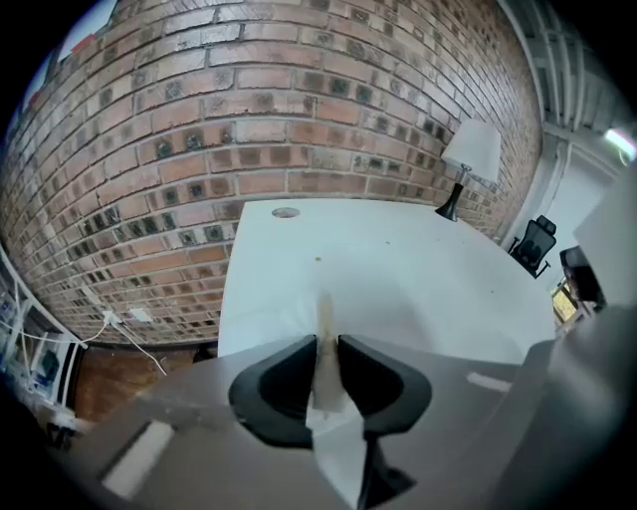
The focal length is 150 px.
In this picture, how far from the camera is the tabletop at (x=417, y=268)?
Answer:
About 207 millimeters.
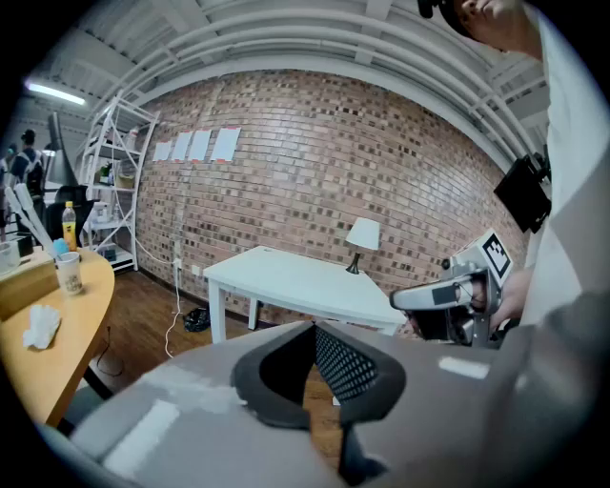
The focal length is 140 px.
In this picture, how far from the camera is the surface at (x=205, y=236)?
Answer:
About 1083 millimeters.
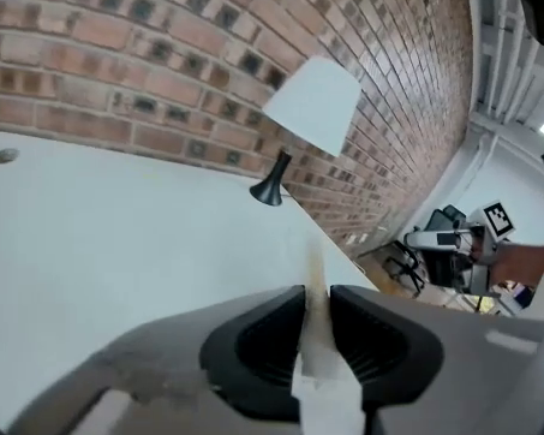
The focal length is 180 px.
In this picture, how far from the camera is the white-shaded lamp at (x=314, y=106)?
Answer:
About 308 millimeters.
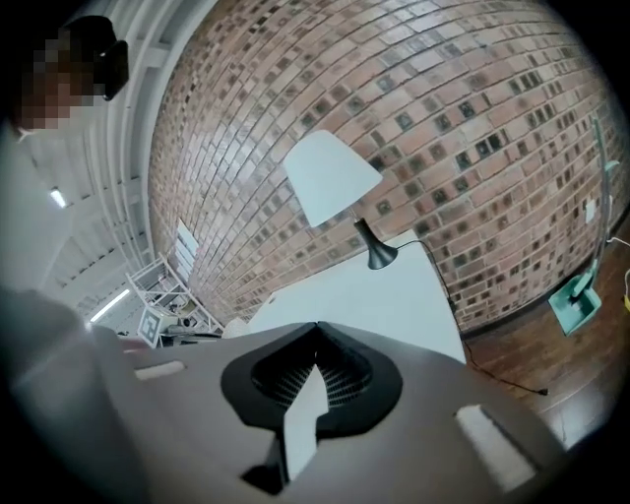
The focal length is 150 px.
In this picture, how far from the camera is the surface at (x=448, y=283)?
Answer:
About 459 millimeters.
